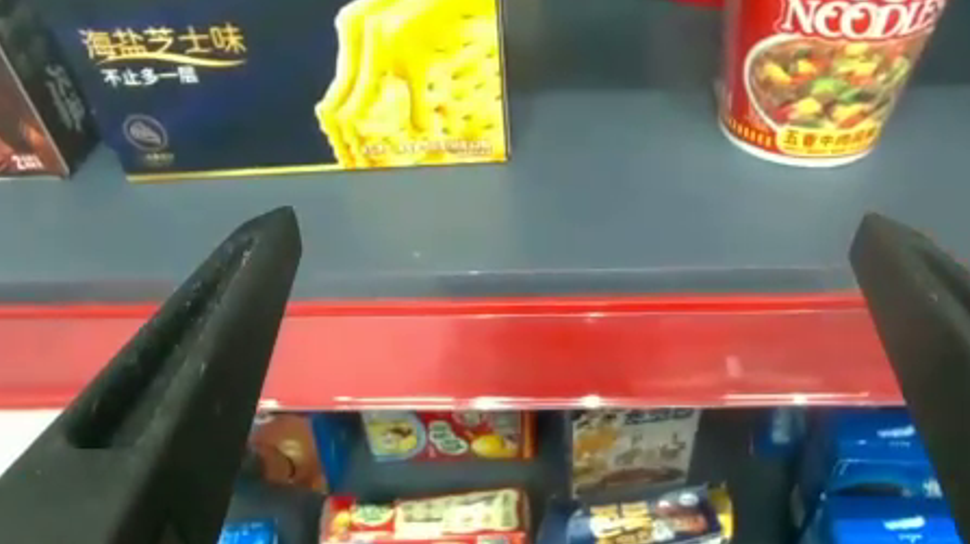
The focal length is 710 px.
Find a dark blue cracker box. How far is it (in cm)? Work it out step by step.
Position in the image: (272, 7)
Endpoints: (54, 36), (499, 13)
Size in pixels = sqrt((499 - 54)^2 + (36 - 13)^2) = 446 px
Actual size: about 15.9 cm
Depth = focal length * actual size / size in pixels = 710 * 15.9 / 446 = 25.3 cm
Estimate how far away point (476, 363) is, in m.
0.244
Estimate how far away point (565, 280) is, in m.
0.245
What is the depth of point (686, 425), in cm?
58.5
